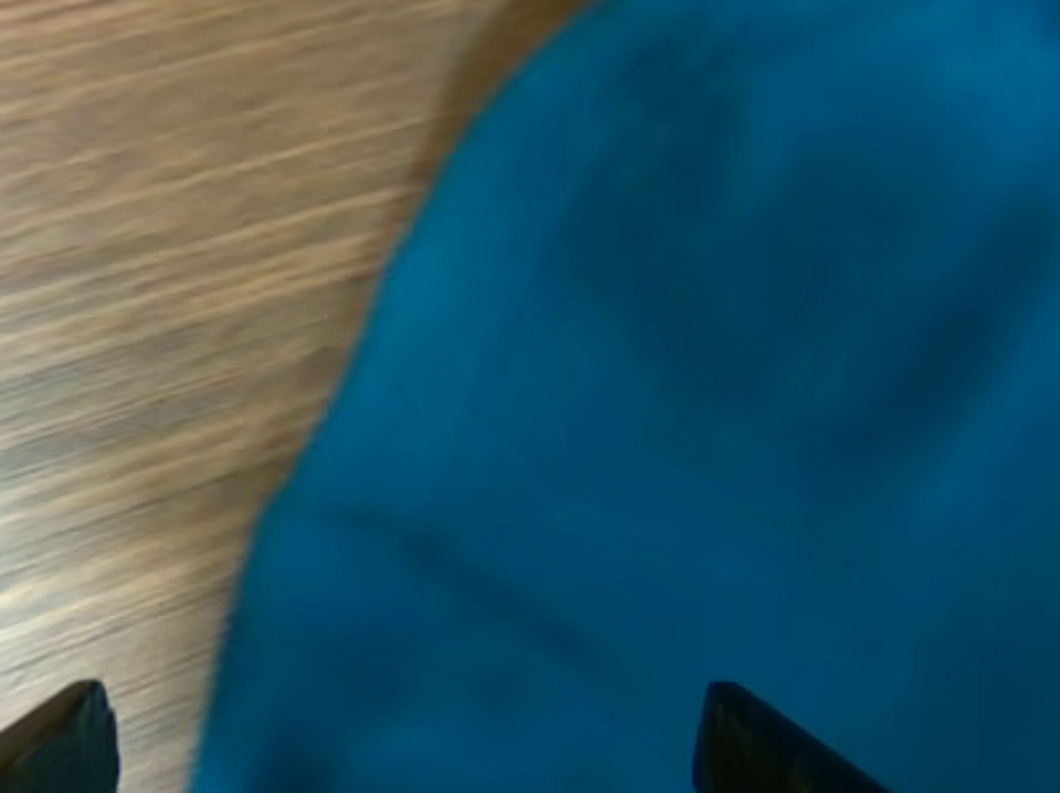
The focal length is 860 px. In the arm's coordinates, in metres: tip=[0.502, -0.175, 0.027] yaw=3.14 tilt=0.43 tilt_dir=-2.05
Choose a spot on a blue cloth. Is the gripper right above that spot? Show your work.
Blue cloth: pixel (791, 429)
Where the gripper would land: (359, 624)
Gap right in the picture ≈ 0.072 m
Gap up in the picture ≈ 0.029 m
Picture right, in the arm's axes = (cos(yaw), sin(yaw)) = (cos(3.14), sin(3.14)) = (-1.000, 0.002)
Picture up, in the arm's axes = (-sin(yaw), cos(yaw)) = (-0.002, -1.000)
Move = gap right × picture right + gap up × picture up = 0.072 × (-1.000, 0.002) + 0.029 × (-0.002, -1.000) = (-0.072, -0.029) m
Goal = tip + move = (0.502, -0.175) + (-0.072, -0.029) = (0.430, -0.204) m
Distance to move = √((-0.072)² + (-0.029)²) = 0.078 m
Lined up (within 0.02 m)? 0.078 ≥ 0.02, so no
